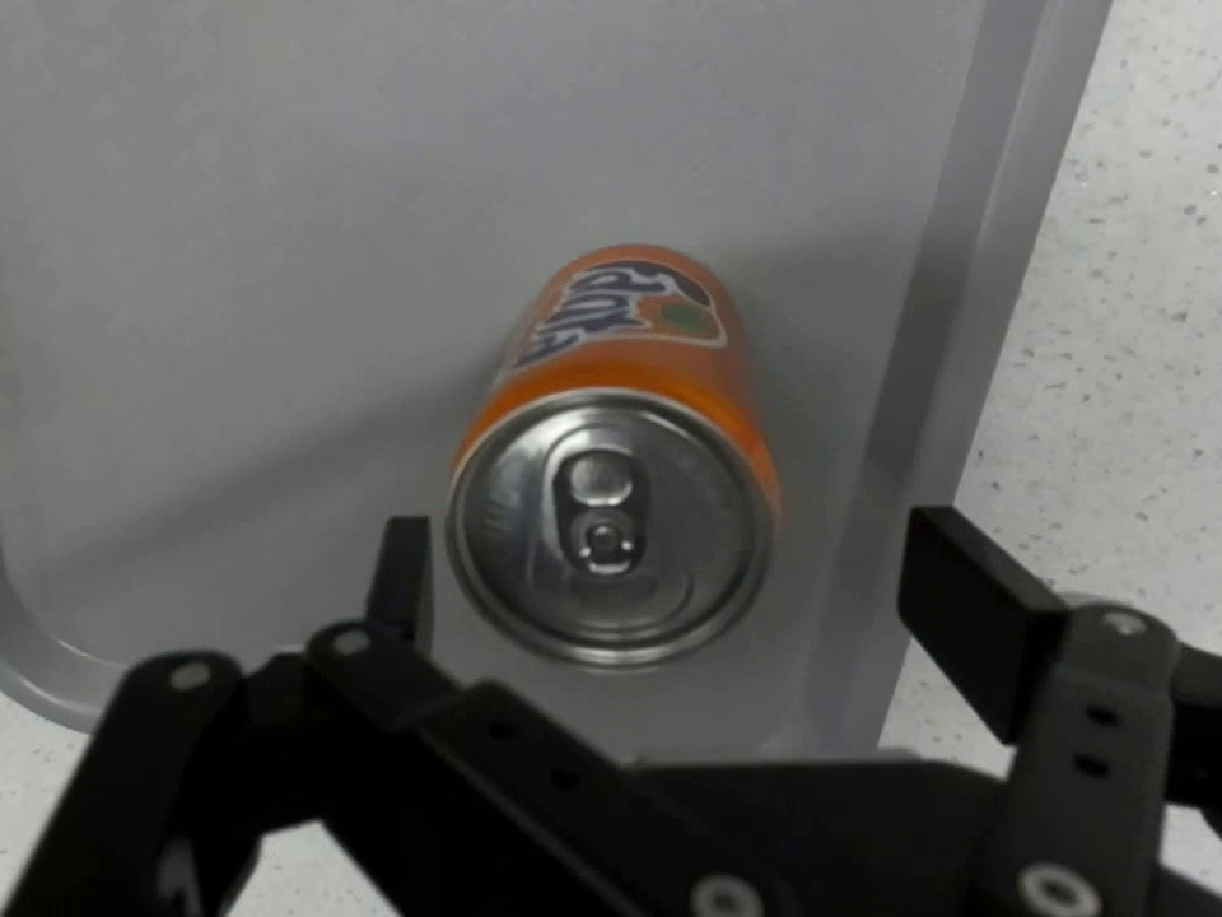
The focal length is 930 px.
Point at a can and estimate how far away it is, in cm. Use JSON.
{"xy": [614, 507], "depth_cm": 15.0}
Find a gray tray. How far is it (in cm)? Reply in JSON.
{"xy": [217, 212], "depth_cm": 25.3}
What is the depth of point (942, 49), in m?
0.21
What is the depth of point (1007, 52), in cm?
19.7
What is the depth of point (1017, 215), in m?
0.20
